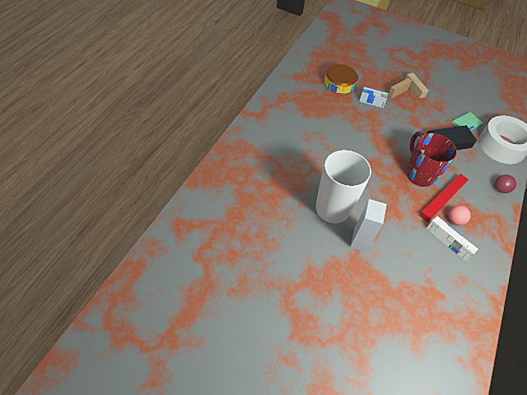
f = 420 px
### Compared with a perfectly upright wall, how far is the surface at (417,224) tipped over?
roughly 90 deg

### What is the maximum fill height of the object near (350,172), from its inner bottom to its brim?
roughly 13.5 centimeters

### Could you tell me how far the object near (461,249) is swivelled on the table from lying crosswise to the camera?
roughly 49 deg

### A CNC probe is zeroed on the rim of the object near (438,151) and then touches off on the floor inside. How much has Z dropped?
roughly 9.4 centimeters

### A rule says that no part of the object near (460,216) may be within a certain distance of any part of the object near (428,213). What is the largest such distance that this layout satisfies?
roughly 1.7 centimeters

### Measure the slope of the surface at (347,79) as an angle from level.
roughly 2 deg

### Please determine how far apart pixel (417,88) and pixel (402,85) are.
roughly 5.0 centimeters

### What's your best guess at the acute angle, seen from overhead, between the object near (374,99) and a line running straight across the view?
roughly 18 deg

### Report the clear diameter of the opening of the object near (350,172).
roughly 8.4 centimeters

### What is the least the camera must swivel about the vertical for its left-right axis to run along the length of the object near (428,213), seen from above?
roughly 44 deg

